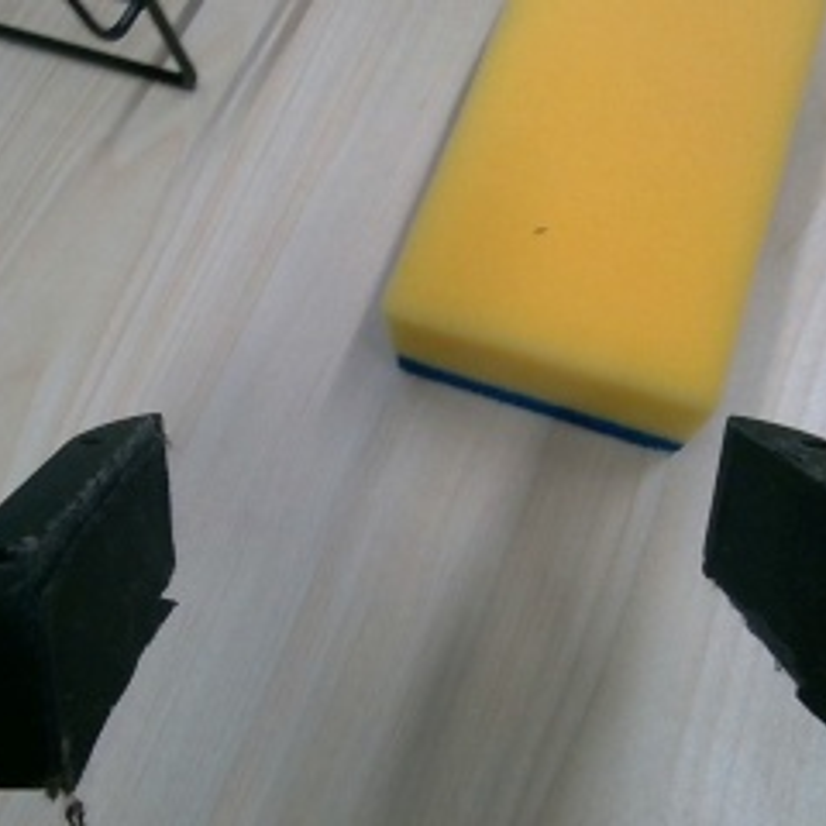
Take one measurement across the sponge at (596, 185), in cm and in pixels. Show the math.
Real size ≈ 6.7 cm
Edge pixels: (449, 145), (762, 230)
Size in the image = √((762 − 449)² + (230 − 145)²) = 324 px
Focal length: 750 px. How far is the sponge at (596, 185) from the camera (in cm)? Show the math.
Distance = focal length × real size ÷ size in the image = 750 × 6.7 ÷ 324 = 15.5 cm
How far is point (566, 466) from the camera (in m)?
0.17
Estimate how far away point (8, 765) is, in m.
0.07
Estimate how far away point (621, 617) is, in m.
0.16
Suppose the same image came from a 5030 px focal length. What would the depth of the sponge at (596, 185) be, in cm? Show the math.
Distance = focal length × real size ÷ size in the image = 5030 × 6.7 ÷ 324 = 104.0 cm
